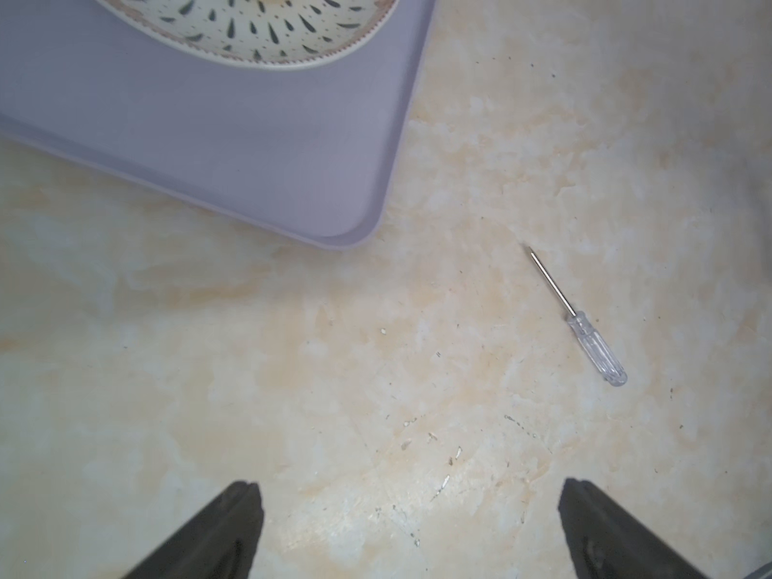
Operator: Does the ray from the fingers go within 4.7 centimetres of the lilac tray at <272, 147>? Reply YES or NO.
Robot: NO.
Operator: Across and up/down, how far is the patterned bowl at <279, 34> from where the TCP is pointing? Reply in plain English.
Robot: Roughly 7.3 centimetres left and 13.6 centimetres up.
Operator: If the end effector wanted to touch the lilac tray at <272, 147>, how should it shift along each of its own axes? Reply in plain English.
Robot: Move 7.8 centimetres left, 7.8 centimetres up and 15.6 centimetres forward.
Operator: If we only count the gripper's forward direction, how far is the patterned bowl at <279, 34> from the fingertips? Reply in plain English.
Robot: 18.3 centimetres ahead.
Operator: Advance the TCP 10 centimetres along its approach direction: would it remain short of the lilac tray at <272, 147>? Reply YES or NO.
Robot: YES.
